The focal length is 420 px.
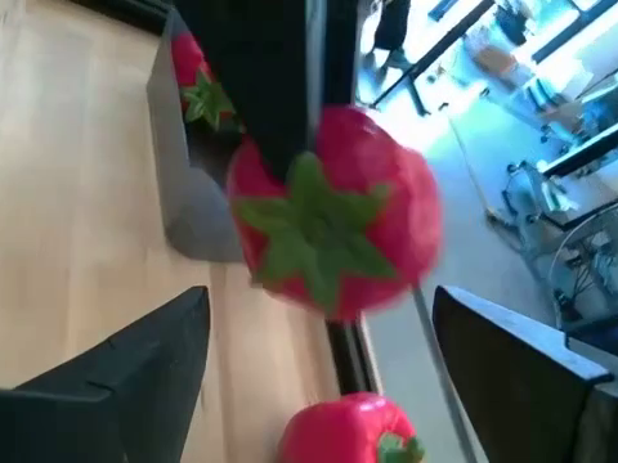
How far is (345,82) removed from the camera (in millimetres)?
149

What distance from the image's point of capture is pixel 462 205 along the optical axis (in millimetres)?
2632

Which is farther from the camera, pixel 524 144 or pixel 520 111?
pixel 520 111

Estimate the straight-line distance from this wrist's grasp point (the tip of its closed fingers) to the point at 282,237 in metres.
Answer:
0.024

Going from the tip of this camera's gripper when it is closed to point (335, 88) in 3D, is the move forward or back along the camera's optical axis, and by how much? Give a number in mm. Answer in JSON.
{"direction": "forward", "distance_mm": 40}

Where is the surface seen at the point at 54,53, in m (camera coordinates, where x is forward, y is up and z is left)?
(0.303, 0.134, 0.191)

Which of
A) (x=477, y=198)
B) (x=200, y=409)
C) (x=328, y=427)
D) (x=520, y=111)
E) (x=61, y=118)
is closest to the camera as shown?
(x=328, y=427)

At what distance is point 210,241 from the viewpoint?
0.257 metres

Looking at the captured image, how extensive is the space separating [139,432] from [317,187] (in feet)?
0.236

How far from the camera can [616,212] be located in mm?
2596

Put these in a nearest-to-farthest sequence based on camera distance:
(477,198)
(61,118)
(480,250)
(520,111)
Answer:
(61,118)
(480,250)
(477,198)
(520,111)

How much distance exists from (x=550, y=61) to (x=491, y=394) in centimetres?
549.0

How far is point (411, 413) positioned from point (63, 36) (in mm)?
1546

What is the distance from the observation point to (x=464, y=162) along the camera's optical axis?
2970 millimetres

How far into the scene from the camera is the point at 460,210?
256.9cm

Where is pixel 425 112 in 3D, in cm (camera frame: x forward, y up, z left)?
(302.8, 85.5, -83.4)

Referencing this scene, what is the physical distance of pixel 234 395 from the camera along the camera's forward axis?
259 mm

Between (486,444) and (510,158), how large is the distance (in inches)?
152.01

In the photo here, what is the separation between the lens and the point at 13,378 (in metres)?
0.195

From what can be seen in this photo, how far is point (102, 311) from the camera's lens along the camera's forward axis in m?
0.235

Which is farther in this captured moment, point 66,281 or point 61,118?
point 61,118

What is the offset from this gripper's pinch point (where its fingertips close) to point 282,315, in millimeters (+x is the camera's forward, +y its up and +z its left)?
(201, -44, 26)

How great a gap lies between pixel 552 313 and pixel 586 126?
2.515m

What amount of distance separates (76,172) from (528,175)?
3.677 meters

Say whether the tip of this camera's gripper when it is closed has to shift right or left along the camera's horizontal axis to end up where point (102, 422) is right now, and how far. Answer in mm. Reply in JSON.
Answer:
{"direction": "left", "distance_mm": 33}

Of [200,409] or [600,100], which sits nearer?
[200,409]

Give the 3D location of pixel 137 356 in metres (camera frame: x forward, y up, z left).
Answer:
(0.065, -0.020, 0.027)
